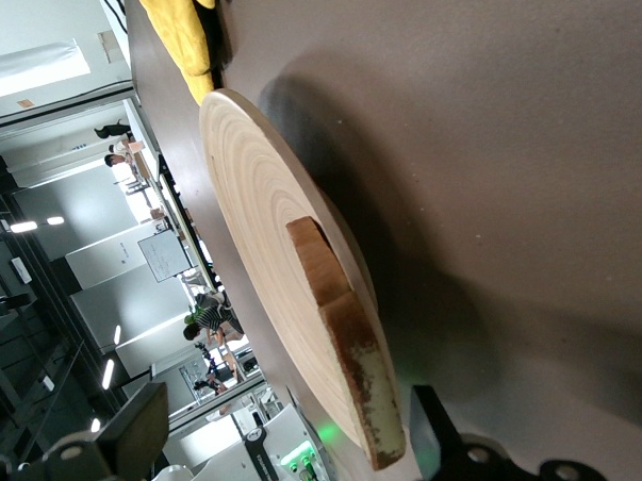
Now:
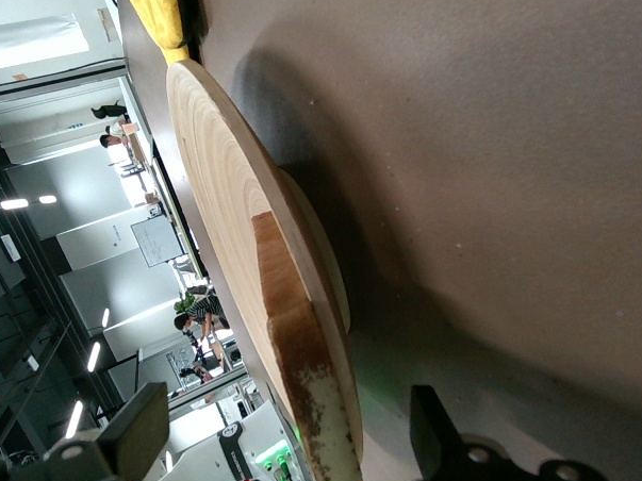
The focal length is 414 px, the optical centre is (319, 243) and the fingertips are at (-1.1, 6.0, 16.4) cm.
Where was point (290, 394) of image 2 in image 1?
[344, 368]
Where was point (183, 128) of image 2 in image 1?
[212, 147]
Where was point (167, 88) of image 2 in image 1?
[197, 112]
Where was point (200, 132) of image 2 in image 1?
[229, 150]
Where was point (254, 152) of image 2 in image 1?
[298, 167]
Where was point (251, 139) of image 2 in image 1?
[294, 157]
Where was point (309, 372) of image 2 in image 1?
[359, 349]
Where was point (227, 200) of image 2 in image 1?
[253, 211]
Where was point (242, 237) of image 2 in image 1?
[268, 244]
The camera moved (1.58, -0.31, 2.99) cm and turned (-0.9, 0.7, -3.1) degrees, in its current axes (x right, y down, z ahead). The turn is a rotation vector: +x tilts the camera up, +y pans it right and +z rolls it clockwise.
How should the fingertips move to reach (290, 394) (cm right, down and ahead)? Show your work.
Same point in image 1: (344, 368)
Lens distortion: small
Corrected for the turn = (344, 368) rotated by (0.9, -0.7, 3.1) degrees = (332, 362)
Parallax in x = 332 - 290 = 42 px
Pixels from centre = 332 - 319 = 13 px
Depth = (focal length · move right - pixels from centre · move ahead) / parallax = (414 · 1.58 - 13 · 2.99) / 42 = (654.12 - 38.87) / 42 = 615.25 / 42 = 14.6 cm
Right of the camera = (x - centre x) · depth / focal length = (290 - 319) · 14.6 / 414 = -1.0 cm
Down from the camera = (y - centre y) · depth / focal length = (394 - 243) · 14.6 / 414 = 5.3 cm
From the fingertips = (right, down, depth) - fingertips = (-1.0, 5.3, 14.6) - (-1.1, 6.0, 16.4) = (0.1, -0.7, -1.8) cm
Between the fingers? yes
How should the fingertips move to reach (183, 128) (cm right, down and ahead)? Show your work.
Same point in image 1: (212, 147)
Lens distortion: small
Corrected for the turn = (212, 147) rotated by (0.9, -0.7, 3.1) degrees = (212, 134)
Parallax in x = 212 - 183 = 29 px
Pixels from centre = 212 - 319 = -107 px
Depth = (focal length · move right - pixels from centre · move ahead) / parallax = (414 · 1.58 - (-107) · 2.99) / 29 = (654.12 - (-319.93)) / 29 = 974.05 / 29 = 33.6 cm
Right of the camera ≈ -11.2 cm
Down from the camera ≈ -9.4 cm
From the fingertips = (right, down, depth) - fingertips = (-11.2, -9.4, 33.6) - (-1.1, 6.0, 16.4) = (-10.1, -15.4, 17.2) cm
Between the fingers? no
